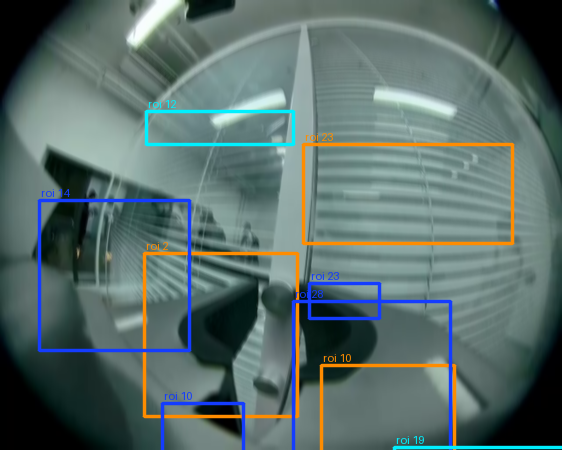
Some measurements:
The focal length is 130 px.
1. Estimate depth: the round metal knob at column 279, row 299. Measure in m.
~0.097 metres
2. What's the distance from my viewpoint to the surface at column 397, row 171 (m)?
~0.122 metres
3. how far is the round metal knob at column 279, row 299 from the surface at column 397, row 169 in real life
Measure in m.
~0.191 metres
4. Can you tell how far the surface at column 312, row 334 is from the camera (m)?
~0.075 metres
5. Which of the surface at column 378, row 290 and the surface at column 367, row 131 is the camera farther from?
The surface at column 367, row 131
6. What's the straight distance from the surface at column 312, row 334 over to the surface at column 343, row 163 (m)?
~0.163 metres
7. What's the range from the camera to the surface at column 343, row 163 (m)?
~0.134 metres
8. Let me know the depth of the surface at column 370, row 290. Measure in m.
~0.122 metres
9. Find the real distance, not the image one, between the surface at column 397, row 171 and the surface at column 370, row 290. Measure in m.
~0.142 metres
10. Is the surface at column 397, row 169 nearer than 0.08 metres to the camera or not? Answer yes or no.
No
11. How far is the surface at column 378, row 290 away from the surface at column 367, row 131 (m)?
~0.201 metres
